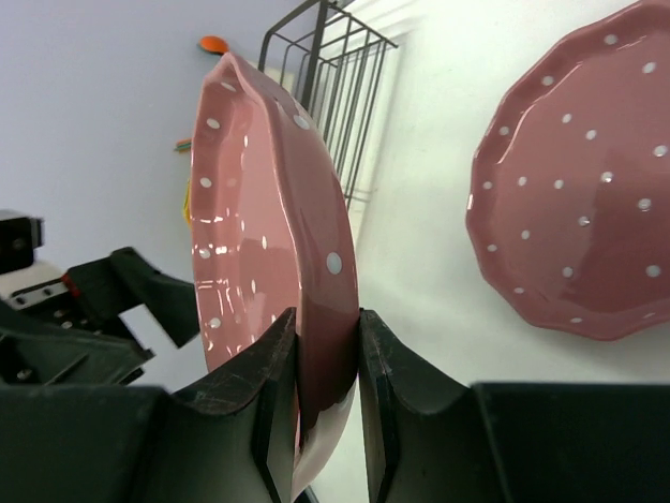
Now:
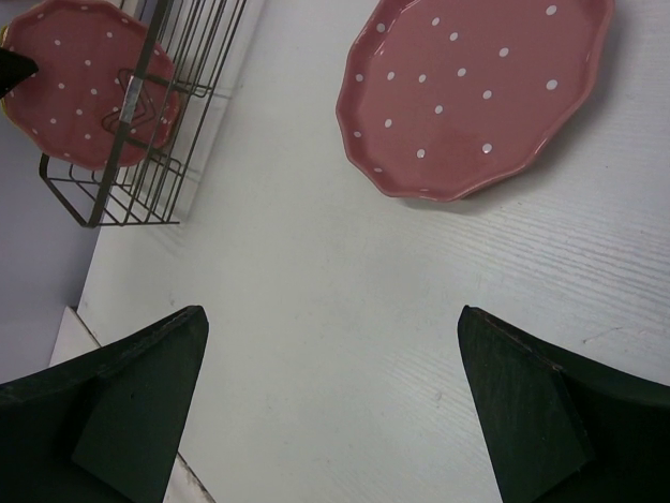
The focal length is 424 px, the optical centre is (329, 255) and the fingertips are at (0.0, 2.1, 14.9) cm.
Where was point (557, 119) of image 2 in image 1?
out of view
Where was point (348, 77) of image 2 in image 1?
[476, 186]
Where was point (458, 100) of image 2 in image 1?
[607, 210]
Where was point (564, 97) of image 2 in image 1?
out of view
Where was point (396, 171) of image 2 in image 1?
[539, 292]
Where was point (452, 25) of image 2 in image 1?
[587, 122]
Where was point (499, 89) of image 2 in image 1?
[659, 197]
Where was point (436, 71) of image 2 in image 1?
[575, 175]
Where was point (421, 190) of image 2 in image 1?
[573, 320]
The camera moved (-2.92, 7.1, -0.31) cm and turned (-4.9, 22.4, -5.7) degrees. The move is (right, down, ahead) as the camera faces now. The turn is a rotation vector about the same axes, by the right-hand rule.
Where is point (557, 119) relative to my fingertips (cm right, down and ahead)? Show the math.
Match in image 1: out of view, so can't triangulate
Depth by eye ≈ 24.4 cm
Right of the camera ≈ 13.3 cm
Down from the camera ≈ -7.9 cm
From the fingertips = (right, down, depth) - fingertips = (13.3, -7.9, 24.4) - (0.0, 2.1, 14.9) = (13.3, -10.0, 9.5) cm
Is that point where the fingertips would close? no
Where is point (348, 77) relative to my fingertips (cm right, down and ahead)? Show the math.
Match in image 1: (476, 186)
Lens distortion: small
Corrected for the turn = (476, 186) rotated by (4.9, -22.4, 5.7) degrees = (313, 159)
Shift in y = 159 - 77 = 82 px
Pixels from centre = 159 - 255 = -96 px
Depth = (focal length * move down - pixels from centre * move ahead) / shift = (424 * 7.1 - (-96) * (-0.31)) / 82 = (3010.4 - 29.76) / 82 = 2980.64 / 82 = 36.3 cm
Right of the camera = (x - centre x) * depth / focal length = (348 - 329) * 36.3 / 424 = 1.6 cm
Down from the camera = (y - centre y) * depth / focal length = (77 - 255) * 36.3 / 424 = -15.2 cm
From the fingertips = (right, down, depth) - fingertips = (1.6, -15.2, 36.3) - (0.0, 2.1, 14.9) = (1.6, -17.3, 21.4) cm
Is that point where the fingertips would close? no
